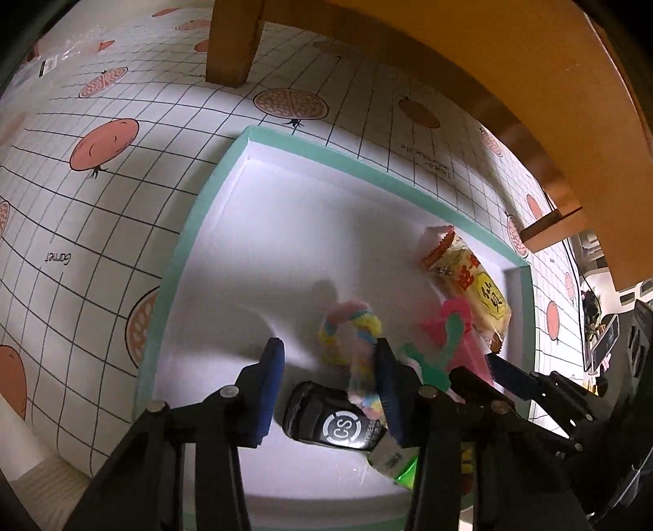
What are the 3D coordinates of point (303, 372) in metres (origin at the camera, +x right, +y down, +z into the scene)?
(-0.012, 0.051, 0.127)

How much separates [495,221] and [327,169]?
0.215 metres

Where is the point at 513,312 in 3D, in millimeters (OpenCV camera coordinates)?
(189, 35, 199)

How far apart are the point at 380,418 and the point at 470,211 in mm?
222

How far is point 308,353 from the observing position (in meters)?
0.130

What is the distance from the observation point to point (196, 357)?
0.110 meters

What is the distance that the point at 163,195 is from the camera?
0.130m

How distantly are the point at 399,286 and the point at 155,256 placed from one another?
0.152 metres

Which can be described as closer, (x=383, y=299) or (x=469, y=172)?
(x=383, y=299)

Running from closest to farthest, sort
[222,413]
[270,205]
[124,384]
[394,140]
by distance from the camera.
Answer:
[222,413] → [124,384] → [270,205] → [394,140]

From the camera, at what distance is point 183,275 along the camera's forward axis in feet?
0.382

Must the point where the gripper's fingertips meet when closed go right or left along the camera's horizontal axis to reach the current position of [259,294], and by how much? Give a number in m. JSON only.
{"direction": "left", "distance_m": 0.035}

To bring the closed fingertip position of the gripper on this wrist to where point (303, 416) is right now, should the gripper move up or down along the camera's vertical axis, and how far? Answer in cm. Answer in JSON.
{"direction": "down", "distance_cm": 2.9}

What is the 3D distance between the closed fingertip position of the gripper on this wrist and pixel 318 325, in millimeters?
11

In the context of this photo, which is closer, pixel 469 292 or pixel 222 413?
pixel 222 413

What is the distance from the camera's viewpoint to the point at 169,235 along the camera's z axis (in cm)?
12.5

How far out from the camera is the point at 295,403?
10.8 centimetres

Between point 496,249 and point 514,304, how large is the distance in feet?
0.197

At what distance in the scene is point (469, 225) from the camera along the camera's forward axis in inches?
7.38

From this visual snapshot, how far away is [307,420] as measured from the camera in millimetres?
103

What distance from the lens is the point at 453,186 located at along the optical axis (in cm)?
22.8

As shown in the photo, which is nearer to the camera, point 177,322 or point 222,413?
point 222,413

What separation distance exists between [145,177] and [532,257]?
1.432 ft

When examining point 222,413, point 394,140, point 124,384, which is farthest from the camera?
point 394,140

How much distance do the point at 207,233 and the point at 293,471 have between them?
14.2 cm

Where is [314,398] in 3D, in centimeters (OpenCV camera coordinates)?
(-0.5, 5.6, 10.6)

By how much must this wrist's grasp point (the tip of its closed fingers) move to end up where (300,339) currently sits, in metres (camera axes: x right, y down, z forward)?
(-0.013, -0.002, 0.000)
